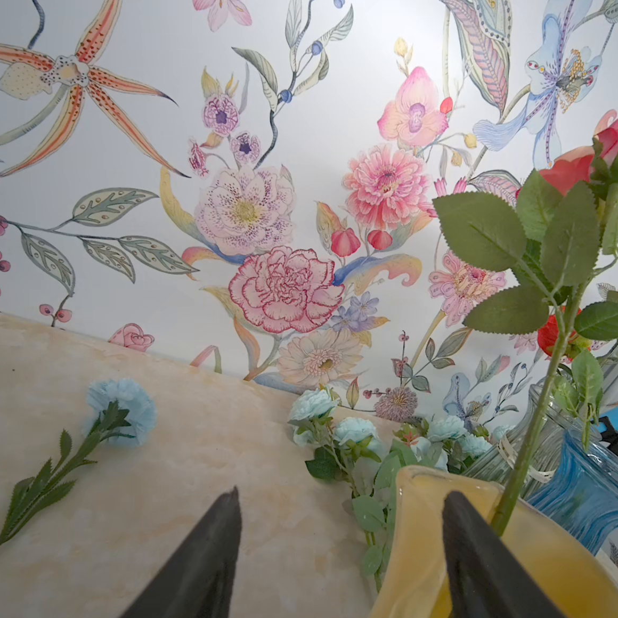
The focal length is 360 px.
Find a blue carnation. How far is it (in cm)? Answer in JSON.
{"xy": [122, 390], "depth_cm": 34.5}
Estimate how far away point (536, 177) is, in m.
0.300
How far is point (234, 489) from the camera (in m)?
0.369
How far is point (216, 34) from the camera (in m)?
0.367
